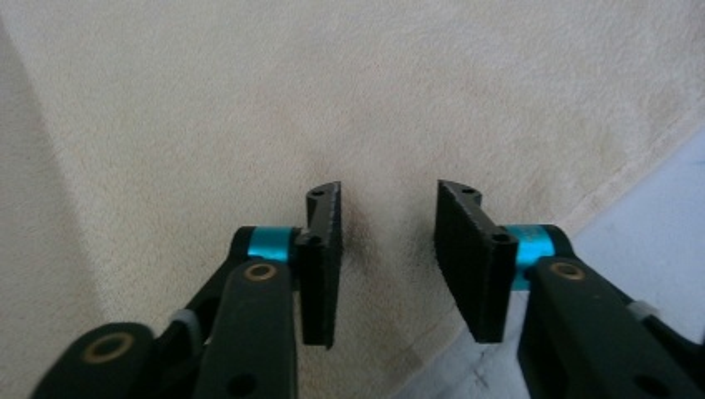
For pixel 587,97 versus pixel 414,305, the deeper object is pixel 587,97.
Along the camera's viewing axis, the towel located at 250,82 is 0.137 m out.
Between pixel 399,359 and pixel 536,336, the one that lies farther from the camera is pixel 399,359.
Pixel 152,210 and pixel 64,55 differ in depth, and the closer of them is pixel 152,210.
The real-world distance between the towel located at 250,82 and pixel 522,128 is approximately 0.100 m.
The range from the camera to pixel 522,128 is 0.125 m.
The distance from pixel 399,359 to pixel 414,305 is 0.016 m.
